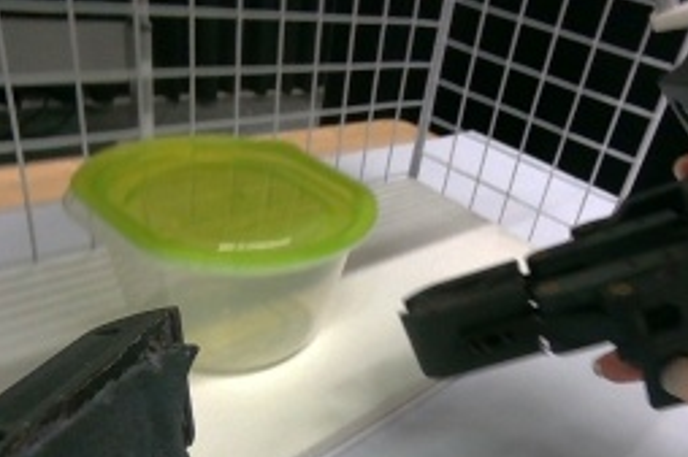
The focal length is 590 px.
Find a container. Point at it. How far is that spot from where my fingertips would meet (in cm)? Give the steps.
Where the fingertips would meet: at (467, 353), depth ≈ 11.4 cm
Container: at (228, 220), depth ≈ 23.8 cm
Forward = object depth - fingertip depth = 23.8 - 11.4 = 12.4 cm
Right of the fingertips ≈ -8.6 cm
Down from the fingertips ≈ -4.6 cm
Total distance = √(forward² + right² + down²) = √(12.4² + (-8.6)² + (-4.6)²) = 15.8 cm
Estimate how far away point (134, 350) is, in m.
0.08
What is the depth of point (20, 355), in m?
0.21
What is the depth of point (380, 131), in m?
0.57
